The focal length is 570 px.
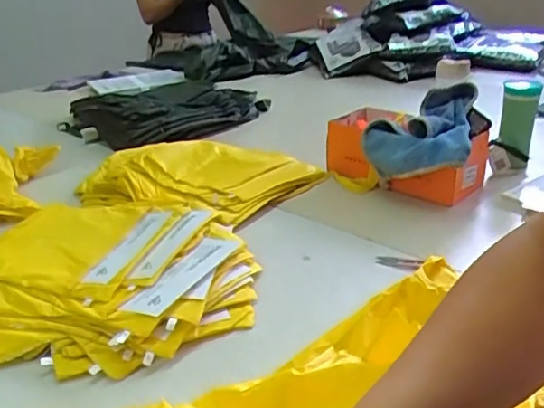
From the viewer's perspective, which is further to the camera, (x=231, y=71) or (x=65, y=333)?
(x=231, y=71)

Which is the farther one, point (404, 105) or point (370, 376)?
point (404, 105)

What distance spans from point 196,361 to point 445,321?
43.7 centimetres

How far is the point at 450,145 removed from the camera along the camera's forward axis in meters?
1.133

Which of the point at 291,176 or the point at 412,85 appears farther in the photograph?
the point at 412,85

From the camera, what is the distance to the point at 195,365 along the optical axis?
2.403ft

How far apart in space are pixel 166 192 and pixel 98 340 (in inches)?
18.80

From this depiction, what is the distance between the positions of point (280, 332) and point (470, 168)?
626mm

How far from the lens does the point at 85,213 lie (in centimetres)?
103.6

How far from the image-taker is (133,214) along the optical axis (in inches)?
40.88

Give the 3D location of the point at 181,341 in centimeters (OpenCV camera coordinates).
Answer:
(-11.9, 18.0, 74.6)

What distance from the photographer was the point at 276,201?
3.926 ft

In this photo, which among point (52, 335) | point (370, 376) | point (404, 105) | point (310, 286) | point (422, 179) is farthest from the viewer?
point (404, 105)

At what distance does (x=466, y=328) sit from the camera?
1.174 ft

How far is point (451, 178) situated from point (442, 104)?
0.228 meters

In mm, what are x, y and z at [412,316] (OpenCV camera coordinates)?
(174, 139, 704)

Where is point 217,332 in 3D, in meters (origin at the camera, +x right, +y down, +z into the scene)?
(-0.074, 0.175, 0.775)

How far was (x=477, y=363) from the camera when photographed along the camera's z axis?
0.336 metres

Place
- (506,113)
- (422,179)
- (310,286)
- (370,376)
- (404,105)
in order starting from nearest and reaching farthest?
(370,376) → (310,286) → (422,179) → (506,113) → (404,105)

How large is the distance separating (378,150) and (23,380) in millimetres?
825

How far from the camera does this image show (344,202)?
1.233m

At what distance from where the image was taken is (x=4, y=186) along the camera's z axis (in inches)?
44.09

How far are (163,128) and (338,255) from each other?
30.10 inches
